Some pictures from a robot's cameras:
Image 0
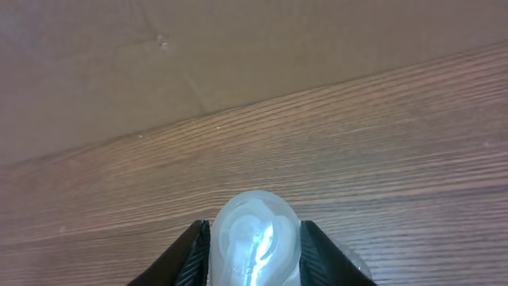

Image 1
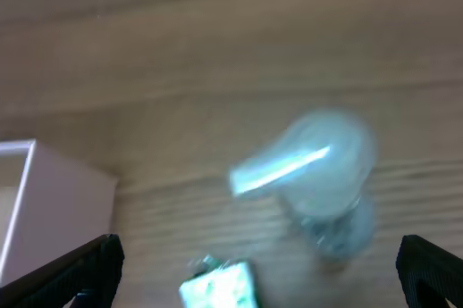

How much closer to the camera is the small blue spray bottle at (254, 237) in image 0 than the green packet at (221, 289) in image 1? 4.9 inches
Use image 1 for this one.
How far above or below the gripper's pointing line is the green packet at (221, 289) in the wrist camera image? 4.8 inches down
